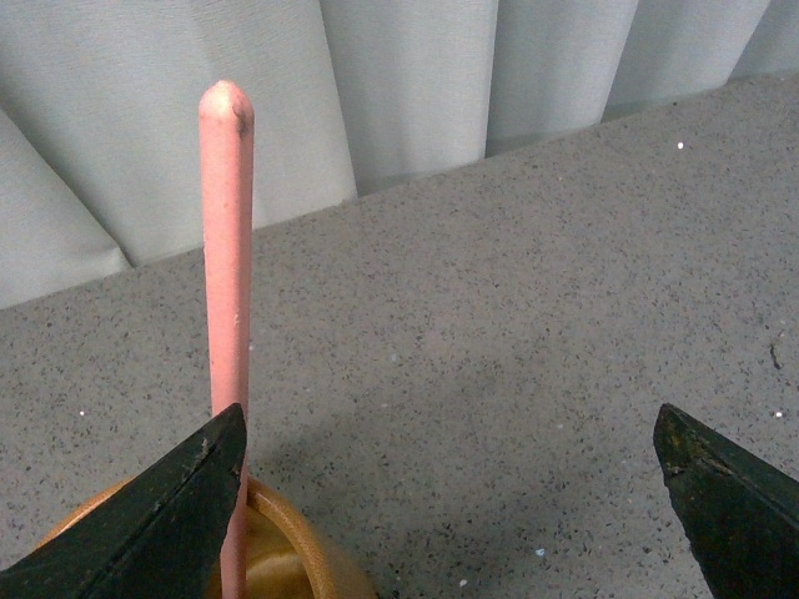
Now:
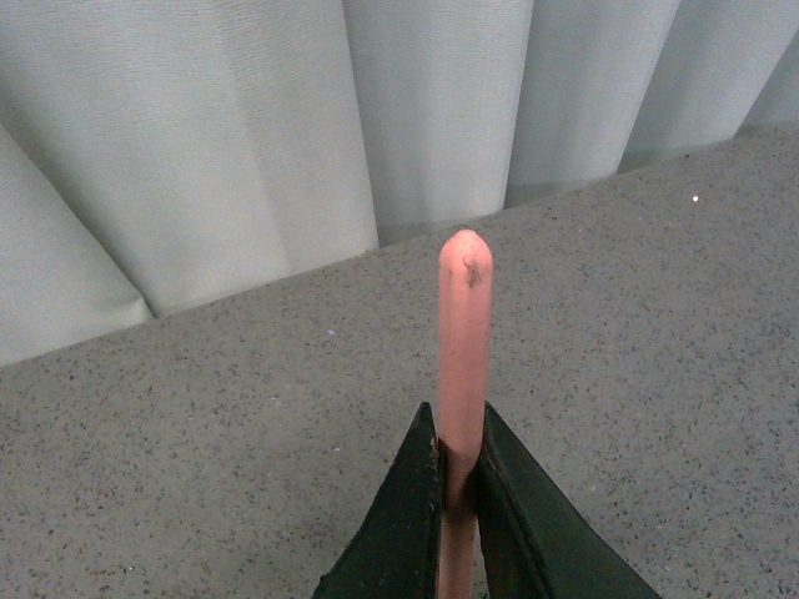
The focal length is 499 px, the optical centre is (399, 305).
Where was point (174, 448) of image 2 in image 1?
[148, 390]
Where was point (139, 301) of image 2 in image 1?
[115, 250]
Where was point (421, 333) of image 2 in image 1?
[395, 279]
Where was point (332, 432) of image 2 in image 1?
[304, 374]
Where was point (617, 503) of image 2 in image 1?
[583, 440]
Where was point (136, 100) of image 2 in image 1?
[94, 34]
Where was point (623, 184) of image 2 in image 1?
[607, 132]
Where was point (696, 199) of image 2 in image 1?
[681, 146]
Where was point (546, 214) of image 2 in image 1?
[526, 162]
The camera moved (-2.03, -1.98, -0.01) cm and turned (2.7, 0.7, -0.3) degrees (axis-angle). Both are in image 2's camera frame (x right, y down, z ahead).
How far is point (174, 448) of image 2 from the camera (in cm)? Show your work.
Match in image 1: (148, 390)
Lens distortion: small
Corrected for the turn = (148, 390) rotated by (-2.7, -0.7, 0.3) degrees = (137, 414)
Parallax in x = 137 − 174 = -37 px
Pixels from centre = 137 − 399 = -262 px
Depth = (focal length × move right − pixels from centre × move ahead) ÷ parallax = (499 × (-2.03) − (-262) × (-0.01)) ÷ (-37) = (-1012.97 − 2.62) ÷ (-37) = -1015.59 ÷ (-37) = 27.4 cm
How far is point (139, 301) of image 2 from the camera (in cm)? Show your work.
Match in image 1: (115, 250)
Lens distortion: small
Corrected for the turn = (115, 250) rotated by (-2.7, -0.7, 0.3) degrees = (108, 272)
Parallax in x = 108 − 139 = -31 px
Pixels from centre = 108 − 399 = -291 px
Depth = (focal length × move right − pixels from centre × move ahead) ÷ parallax = (499 × (-2.03) − (-291) × (-0.01)) ÷ (-31) = (-1012.97 − 2.91) ÷ (-31) = -1015.88 ÷ (-31) = 32.8 cm
